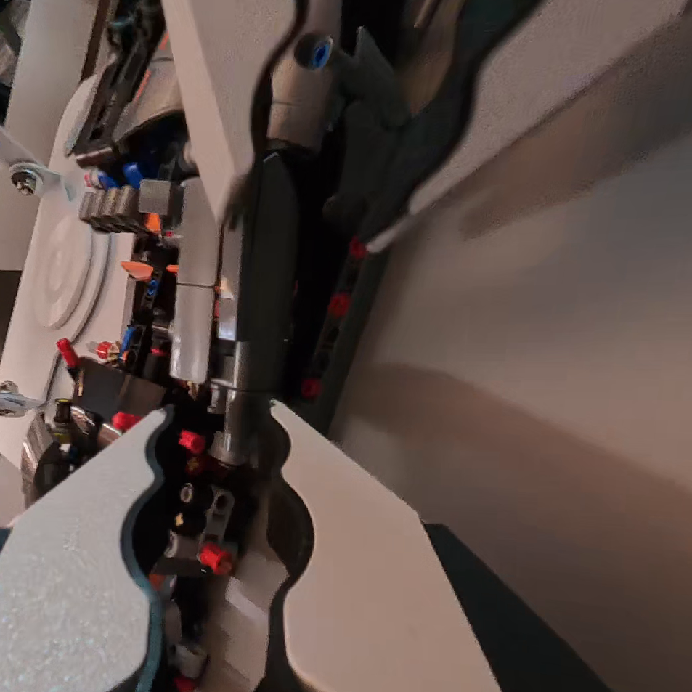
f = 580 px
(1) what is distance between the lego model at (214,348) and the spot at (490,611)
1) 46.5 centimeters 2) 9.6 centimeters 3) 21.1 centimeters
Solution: 2) 9.6 centimeters
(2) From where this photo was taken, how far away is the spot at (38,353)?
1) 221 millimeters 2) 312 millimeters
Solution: 2) 312 millimeters
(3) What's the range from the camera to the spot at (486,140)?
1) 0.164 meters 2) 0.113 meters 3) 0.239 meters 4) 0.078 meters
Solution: 2) 0.113 meters
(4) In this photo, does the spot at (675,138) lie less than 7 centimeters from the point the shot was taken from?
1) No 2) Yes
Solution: 1) No
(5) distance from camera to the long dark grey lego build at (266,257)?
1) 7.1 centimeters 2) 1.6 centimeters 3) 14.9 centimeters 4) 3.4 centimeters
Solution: 3) 14.9 centimeters
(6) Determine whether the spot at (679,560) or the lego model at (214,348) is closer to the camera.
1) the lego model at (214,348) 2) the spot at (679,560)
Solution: 2) the spot at (679,560)
